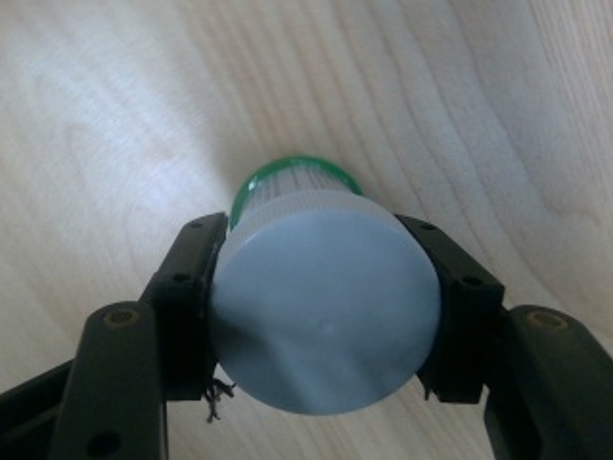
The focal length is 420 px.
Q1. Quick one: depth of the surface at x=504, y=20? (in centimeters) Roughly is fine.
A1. about 12 centimeters

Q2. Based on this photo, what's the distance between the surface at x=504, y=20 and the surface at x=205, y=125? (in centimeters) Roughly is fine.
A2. about 9 centimeters

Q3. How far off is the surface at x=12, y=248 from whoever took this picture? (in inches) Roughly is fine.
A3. about 5 inches

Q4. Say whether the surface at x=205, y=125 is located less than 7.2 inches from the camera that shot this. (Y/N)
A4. Y

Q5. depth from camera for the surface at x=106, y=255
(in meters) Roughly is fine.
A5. about 0.13 meters

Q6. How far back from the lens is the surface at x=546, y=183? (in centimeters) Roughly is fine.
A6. about 14 centimeters

